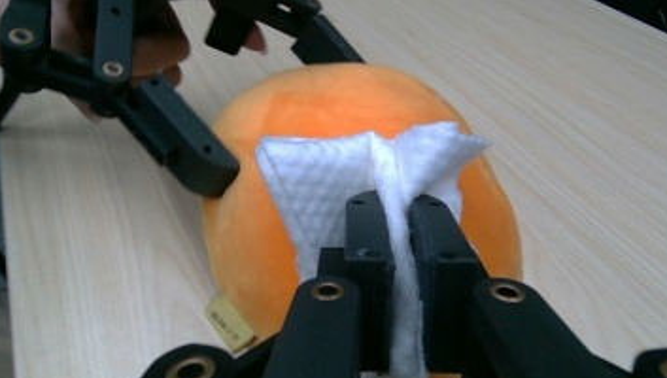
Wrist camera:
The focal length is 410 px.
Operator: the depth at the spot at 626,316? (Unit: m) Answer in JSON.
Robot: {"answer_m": 0.201}
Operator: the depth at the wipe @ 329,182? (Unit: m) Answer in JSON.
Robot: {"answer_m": 0.105}
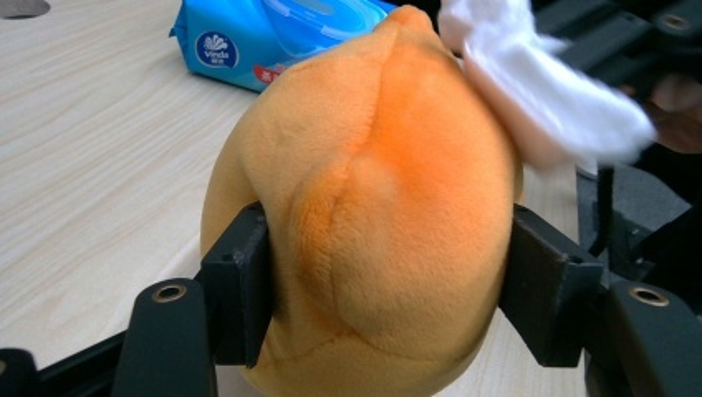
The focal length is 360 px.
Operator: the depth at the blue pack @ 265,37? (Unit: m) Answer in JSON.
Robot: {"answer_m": 0.262}
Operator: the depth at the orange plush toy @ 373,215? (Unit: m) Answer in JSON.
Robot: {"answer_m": 0.069}
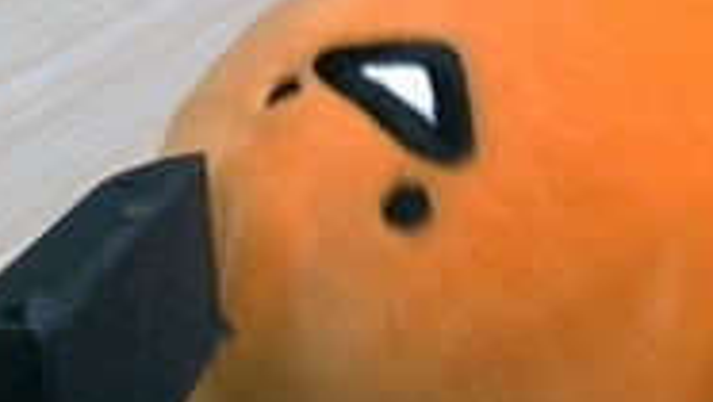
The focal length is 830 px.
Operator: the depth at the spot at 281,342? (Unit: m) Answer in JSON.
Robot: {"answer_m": 0.107}
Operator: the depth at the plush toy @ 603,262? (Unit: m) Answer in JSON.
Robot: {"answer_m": 0.120}
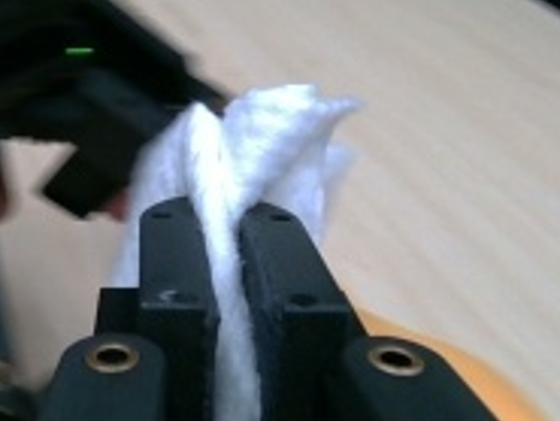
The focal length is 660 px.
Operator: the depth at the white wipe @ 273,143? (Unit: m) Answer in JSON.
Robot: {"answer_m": 0.122}
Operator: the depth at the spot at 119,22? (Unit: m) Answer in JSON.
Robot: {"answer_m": 0.158}
